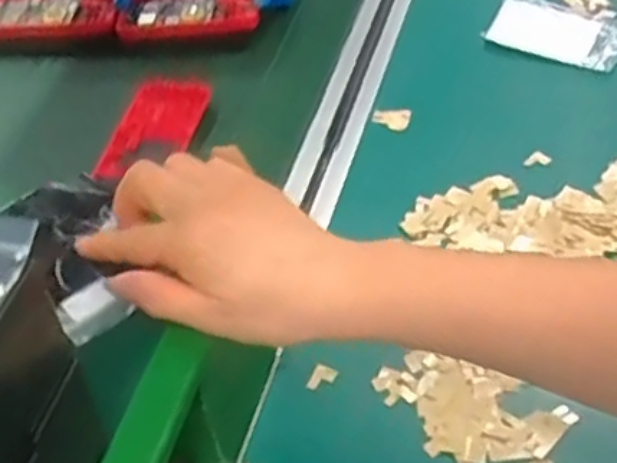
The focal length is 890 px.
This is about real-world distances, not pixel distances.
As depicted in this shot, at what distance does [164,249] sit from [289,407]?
140mm

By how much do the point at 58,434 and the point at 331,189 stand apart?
0.298 meters

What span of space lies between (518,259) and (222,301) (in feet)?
0.428

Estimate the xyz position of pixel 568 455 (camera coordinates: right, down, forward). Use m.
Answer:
(0.136, 0.117, 0.468)

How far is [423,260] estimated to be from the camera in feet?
1.283

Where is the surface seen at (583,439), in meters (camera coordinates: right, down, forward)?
(0.145, 0.110, 0.472)

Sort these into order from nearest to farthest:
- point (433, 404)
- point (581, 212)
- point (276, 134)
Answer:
point (433, 404) → point (581, 212) → point (276, 134)

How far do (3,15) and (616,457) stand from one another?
2.050ft

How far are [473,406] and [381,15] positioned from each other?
0.397m

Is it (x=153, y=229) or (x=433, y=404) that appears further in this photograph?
(x=433, y=404)

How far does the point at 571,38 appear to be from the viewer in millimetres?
709

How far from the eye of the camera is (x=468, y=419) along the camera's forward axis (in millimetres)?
485

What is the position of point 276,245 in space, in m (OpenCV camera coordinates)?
(-0.014, 0.006, 0.395)

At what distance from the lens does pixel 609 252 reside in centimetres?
56.0

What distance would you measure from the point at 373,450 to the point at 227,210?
0.543 feet

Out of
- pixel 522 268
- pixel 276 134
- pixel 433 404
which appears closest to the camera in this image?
pixel 522 268

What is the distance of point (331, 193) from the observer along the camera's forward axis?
633mm

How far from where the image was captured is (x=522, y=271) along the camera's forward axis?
0.386 m

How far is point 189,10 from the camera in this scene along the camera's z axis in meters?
0.782

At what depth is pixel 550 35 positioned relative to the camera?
71.2cm

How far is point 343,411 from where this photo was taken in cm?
49.7

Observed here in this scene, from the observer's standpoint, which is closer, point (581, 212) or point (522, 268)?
point (522, 268)
